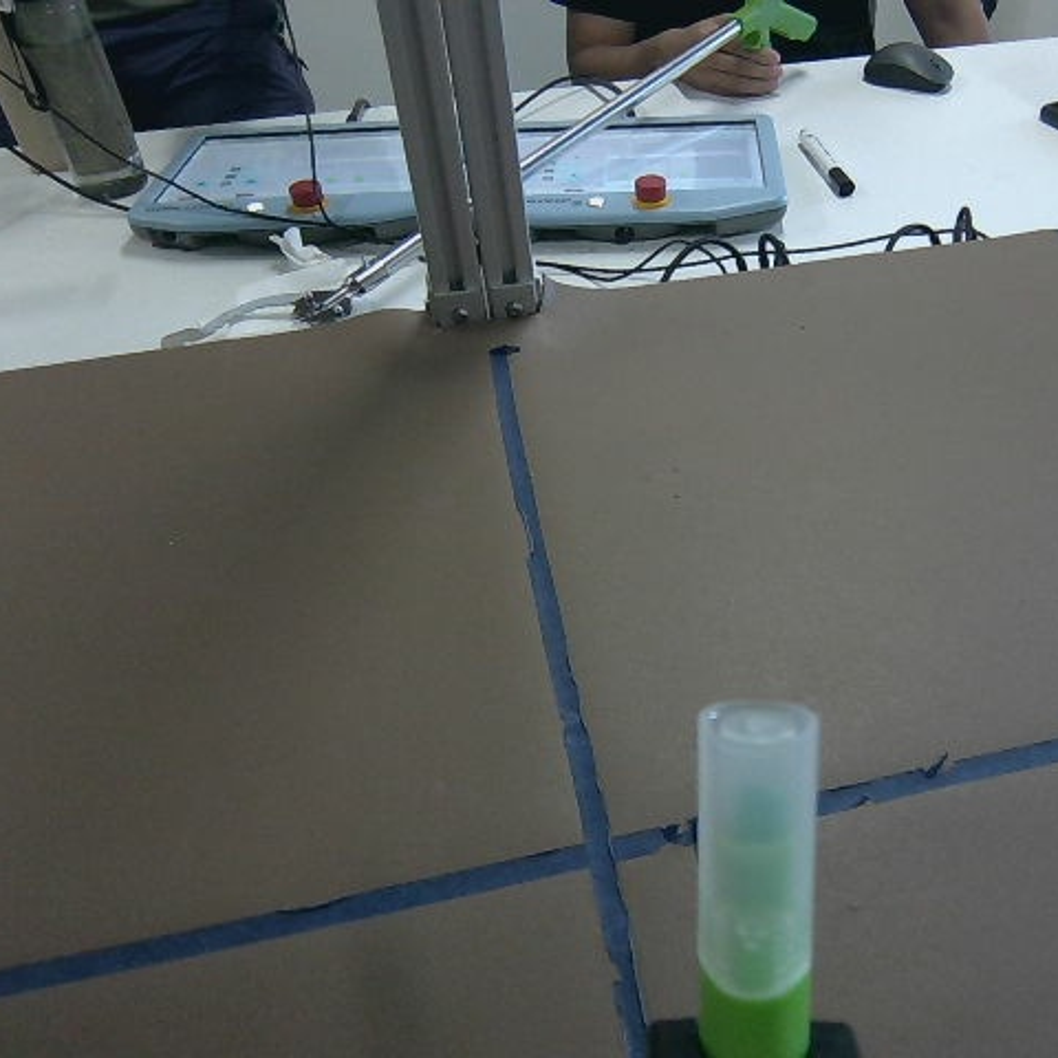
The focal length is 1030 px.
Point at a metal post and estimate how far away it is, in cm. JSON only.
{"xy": [452, 155], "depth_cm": 55.7}
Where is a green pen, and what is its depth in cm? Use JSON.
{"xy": [759, 884], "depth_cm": 15.6}
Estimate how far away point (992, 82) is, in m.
1.231
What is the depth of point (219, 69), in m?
1.280
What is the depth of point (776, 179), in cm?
95.9
